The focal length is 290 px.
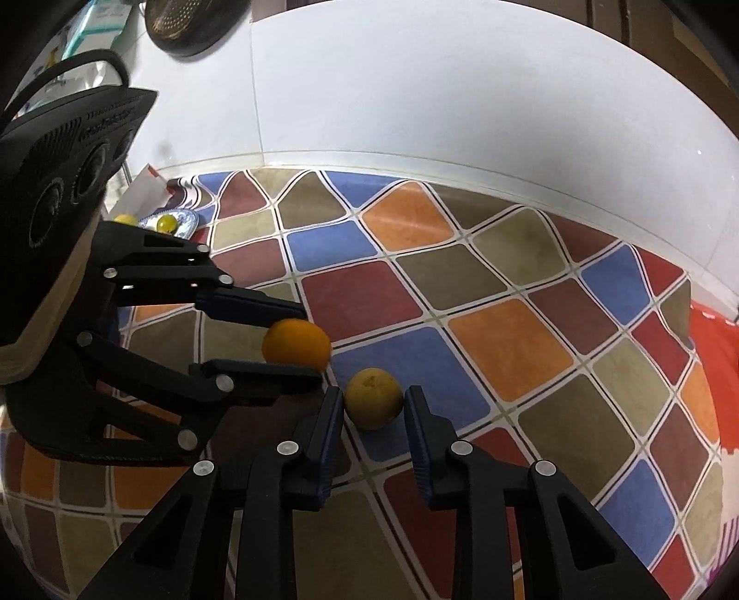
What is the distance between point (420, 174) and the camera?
0.812 feet

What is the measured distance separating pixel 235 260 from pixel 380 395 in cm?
19.2

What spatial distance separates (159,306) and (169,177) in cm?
31.7

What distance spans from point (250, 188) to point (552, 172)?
33.3cm

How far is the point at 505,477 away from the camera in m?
0.06

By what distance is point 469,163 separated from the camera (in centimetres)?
23.3

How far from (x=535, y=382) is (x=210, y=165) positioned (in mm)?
466

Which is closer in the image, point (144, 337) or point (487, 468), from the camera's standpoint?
point (487, 468)

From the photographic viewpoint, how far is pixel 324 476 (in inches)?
2.82

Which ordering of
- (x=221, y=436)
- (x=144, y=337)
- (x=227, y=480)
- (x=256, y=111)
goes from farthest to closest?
(x=256, y=111), (x=144, y=337), (x=221, y=436), (x=227, y=480)

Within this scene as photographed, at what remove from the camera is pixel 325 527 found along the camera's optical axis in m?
0.10

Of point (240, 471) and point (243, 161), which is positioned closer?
point (240, 471)

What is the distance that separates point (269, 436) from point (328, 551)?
0.206 feet

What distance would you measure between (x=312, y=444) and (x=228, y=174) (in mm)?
354

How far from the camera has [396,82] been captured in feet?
0.65

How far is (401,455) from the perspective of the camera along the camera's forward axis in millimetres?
121

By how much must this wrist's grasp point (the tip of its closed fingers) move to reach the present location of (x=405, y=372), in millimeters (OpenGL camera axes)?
(16, 7, -24)

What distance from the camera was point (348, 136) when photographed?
9.99 inches

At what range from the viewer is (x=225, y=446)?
12.0 cm

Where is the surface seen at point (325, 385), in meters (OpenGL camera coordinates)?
(-0.026, -0.036, -0.148)

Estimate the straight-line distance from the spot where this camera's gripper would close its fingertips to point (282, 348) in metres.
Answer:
0.05

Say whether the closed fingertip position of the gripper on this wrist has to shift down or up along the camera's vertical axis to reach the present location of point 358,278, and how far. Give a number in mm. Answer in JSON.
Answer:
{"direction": "up", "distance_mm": 65}

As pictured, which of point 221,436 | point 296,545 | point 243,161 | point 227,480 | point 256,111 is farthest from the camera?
point 243,161

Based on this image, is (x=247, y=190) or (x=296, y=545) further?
(x=247, y=190)

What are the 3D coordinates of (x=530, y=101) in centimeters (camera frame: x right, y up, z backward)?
(13.7, 18.8, -16.6)

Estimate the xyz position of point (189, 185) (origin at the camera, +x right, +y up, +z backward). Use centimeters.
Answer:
(-27.3, 19.6, -32.4)

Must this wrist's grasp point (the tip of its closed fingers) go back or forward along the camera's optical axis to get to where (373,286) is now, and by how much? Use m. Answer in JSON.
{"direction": "forward", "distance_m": 0.072}
